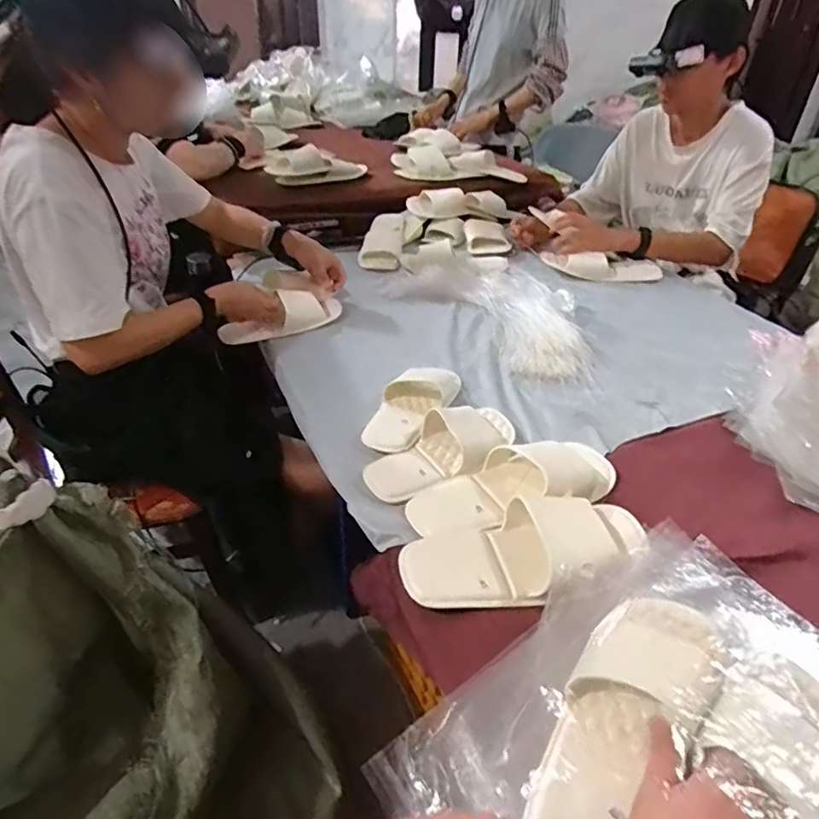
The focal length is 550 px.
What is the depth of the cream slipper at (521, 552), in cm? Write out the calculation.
Edges: (412, 600), (625, 510)
Actual size across the view ≈ 25.6 cm
Apparent size = √((625 − 412)² + (600 − 510)²) = 231 px
Depth = focal length × actual size / apparent size = 550 × 25.6 / 231 = 61.0 cm
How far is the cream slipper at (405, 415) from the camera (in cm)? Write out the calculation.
Edges: (446, 369), (371, 449)
Actual size across the view ≈ 16.8 cm
Apparent size = √((446 − 371)² + (449 − 369)²) = 110 px
Depth = focal length × actual size / apparent size = 550 × 16.8 / 110 = 84.0 cm
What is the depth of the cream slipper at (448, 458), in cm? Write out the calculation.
Edges: (377, 498), (493, 409)
Actual size across the view ≈ 20.2 cm
Apparent size = √((493 − 377)² + (498 − 409)²) = 146 px
Depth = focal length × actual size / apparent size = 550 × 20.2 / 146 = 76.1 cm
